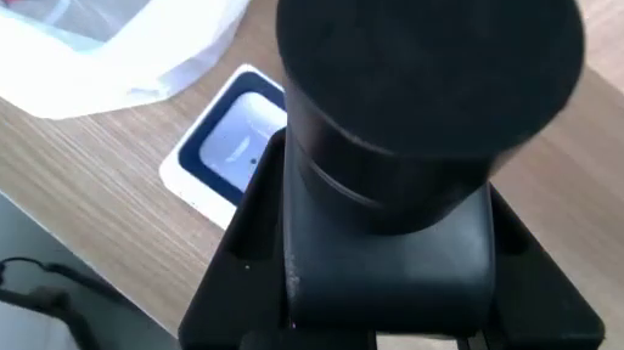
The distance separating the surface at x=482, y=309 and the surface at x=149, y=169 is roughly 30.2 centimetres.
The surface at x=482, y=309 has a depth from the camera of 7.0 centimetres.
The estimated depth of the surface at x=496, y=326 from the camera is 7.1 centimetres.
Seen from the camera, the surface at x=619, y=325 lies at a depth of 35.5 centimetres.
